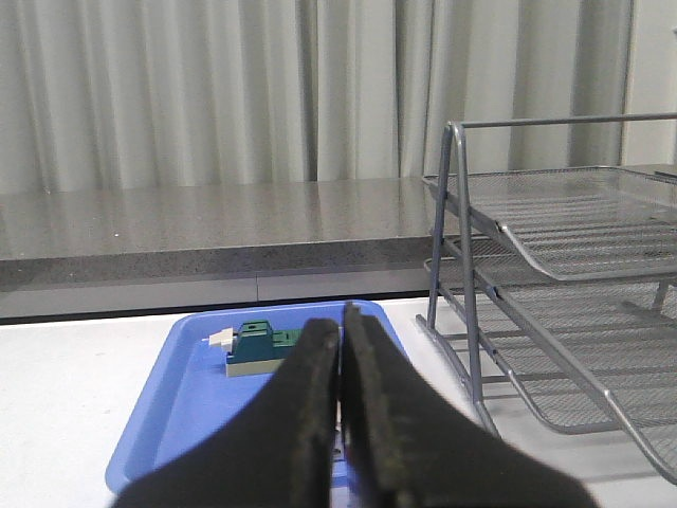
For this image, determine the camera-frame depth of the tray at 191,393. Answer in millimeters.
Around 530 millimeters
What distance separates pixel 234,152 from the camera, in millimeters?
Around 1235 millimeters
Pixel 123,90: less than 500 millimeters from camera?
No
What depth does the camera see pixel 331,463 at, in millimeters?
Around 99 millimeters
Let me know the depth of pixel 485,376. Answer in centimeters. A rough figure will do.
Around 53 centimeters
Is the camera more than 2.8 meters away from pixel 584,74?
No
